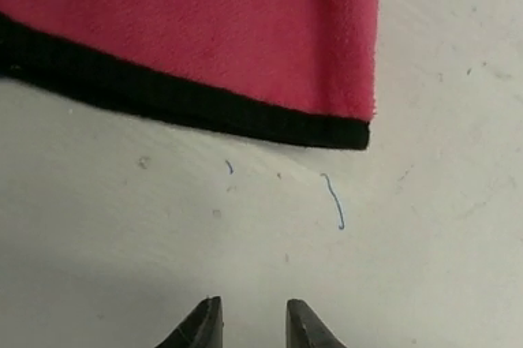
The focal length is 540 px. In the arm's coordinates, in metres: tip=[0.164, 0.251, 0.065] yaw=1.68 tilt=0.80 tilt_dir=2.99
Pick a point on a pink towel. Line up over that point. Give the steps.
Pink towel: at (230, 22)
Going straight down, the gripper lands at: (215, 278)
Gap right in the image ≈ 0.002 m
Gap up in the image ≈ 0.090 m
Image right, in the arm's axes = (cos(yaw), sin(yaw)) = (cos(1.68), sin(1.68)) = (-0.109, 0.994)
Image up, in the arm's axes = (-sin(yaw), cos(yaw)) = (-0.994, -0.109)
Move = gap right × image right + gap up × image up = 0.002 × (-0.109, 0.994) + 0.090 × (-0.994, -0.109) = (-0.090, -0.008) m
New position = tip + move = (0.164, 0.251) + (-0.090, -0.008) = (0.074, 0.243) m
Distance to move = √((-0.090)² + (-0.008)²) = 0.090 m
Lined up to begin with (within 0.02 m)? 0.090 ≥ 0.02, so no
